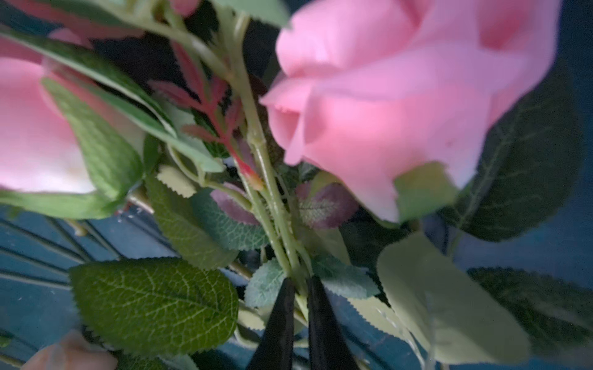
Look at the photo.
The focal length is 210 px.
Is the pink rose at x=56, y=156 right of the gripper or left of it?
Left
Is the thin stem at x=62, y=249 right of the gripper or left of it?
Left
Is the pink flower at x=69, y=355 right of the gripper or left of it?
Left
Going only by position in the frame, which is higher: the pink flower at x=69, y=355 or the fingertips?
The fingertips
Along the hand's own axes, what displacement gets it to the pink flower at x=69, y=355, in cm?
15.2 cm to the left; 7.0 cm down; 0.9 cm forward
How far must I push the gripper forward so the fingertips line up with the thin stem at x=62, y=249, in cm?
~3.0 cm
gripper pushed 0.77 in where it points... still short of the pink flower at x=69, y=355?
No
